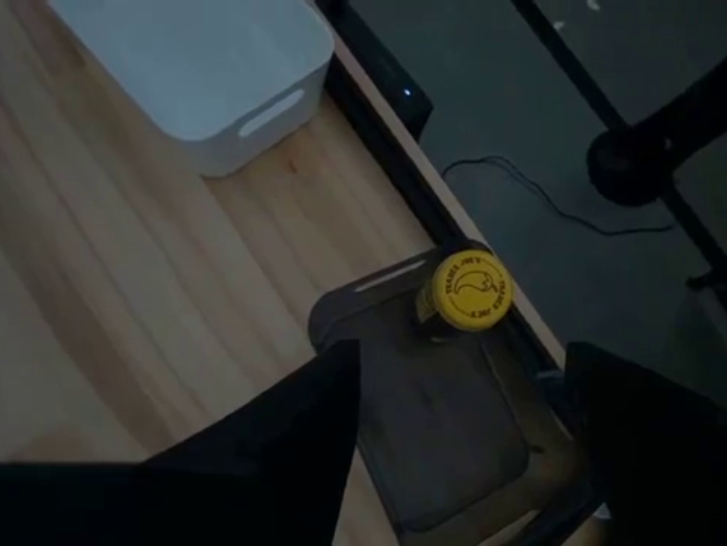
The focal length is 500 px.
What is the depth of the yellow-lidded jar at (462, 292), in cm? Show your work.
Actual size ~ 4.8 cm
Opposite edges: (454, 254), (471, 331)
Apparent size = sqrt((471 - 454)**2 + (331 - 254)**2) = 79 px
Depth = focal length * actual size / apparent size = 500 * 4.8 / 79 = 30.4 cm
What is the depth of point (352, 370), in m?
0.094
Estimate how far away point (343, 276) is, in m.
0.401
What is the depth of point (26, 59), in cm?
38.2
